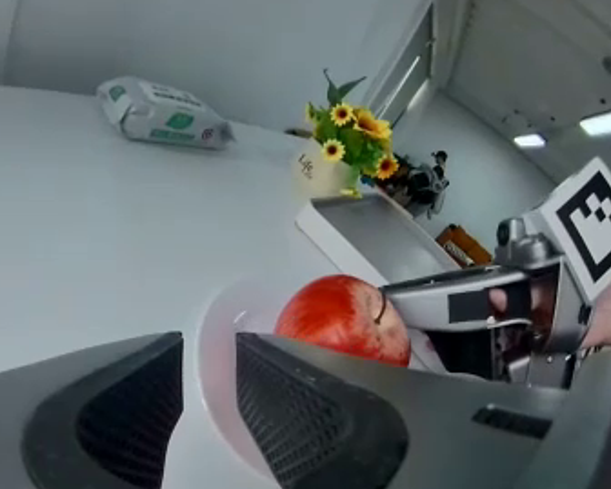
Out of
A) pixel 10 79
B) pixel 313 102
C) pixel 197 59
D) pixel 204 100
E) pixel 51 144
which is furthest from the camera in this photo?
pixel 313 102

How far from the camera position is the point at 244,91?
2.422 feet

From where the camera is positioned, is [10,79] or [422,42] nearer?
[10,79]

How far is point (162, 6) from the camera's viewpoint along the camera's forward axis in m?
0.349

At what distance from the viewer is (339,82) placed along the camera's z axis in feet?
4.149

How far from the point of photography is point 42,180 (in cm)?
15.2

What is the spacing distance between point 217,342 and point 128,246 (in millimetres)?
98

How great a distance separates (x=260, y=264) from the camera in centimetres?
26.3

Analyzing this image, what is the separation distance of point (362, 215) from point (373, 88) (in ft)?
5.271

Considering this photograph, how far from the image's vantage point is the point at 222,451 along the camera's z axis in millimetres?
129

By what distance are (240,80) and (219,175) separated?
515 millimetres

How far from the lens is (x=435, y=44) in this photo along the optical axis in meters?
2.955

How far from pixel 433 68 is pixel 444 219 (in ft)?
9.547

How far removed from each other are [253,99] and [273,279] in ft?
2.457

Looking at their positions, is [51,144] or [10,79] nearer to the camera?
[51,144]

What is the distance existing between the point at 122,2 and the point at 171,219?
42.3 centimetres

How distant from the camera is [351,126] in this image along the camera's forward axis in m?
0.423

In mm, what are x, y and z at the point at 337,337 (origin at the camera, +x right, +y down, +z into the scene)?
(17, 46, 143)

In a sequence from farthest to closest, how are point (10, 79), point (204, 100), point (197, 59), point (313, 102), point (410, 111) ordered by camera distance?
point (410, 111) > point (313, 102) > point (204, 100) > point (197, 59) > point (10, 79)

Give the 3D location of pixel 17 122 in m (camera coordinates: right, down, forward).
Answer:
(-0.290, -0.124, 0.162)

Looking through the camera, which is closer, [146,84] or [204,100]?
[146,84]

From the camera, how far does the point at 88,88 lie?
0.341m

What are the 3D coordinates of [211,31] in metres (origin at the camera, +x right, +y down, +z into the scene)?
(-0.178, -0.479, 0.484)
